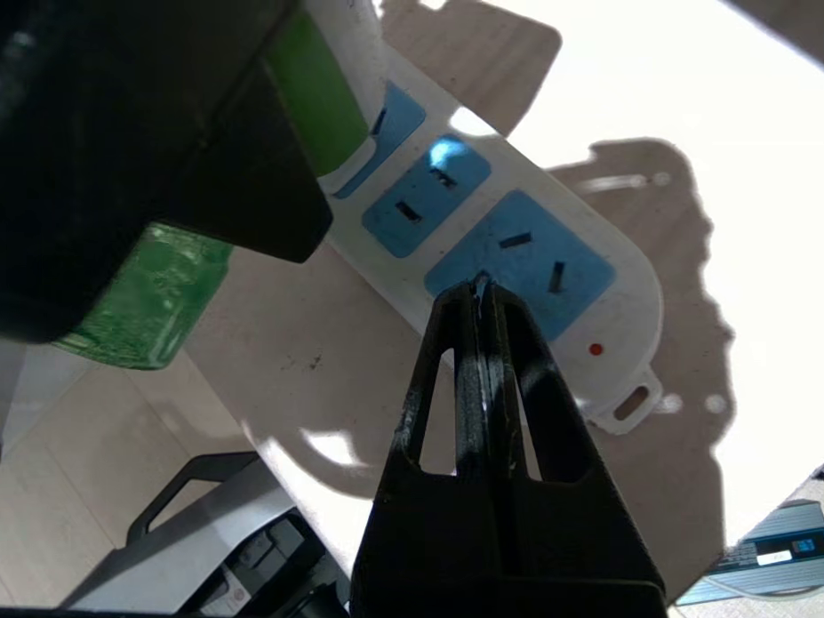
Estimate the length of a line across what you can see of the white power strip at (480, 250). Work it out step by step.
True size: about 10.6 cm
Opposite edges: (370, 162), (661, 395)
Size in the image = sqrt((661 - 370)^2 + (395 - 162)^2) = 373 px
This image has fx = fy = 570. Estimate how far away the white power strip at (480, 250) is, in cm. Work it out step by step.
Depth = focal length * true size / size in the image = 570 * 10.6 / 373 = 16.2 cm
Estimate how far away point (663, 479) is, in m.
0.152
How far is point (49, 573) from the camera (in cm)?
102.3
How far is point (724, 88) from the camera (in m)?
0.176
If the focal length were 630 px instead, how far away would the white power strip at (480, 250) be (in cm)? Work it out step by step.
Depth = focal length * true size / size in the image = 630 * 10.6 / 373 = 17.9 cm
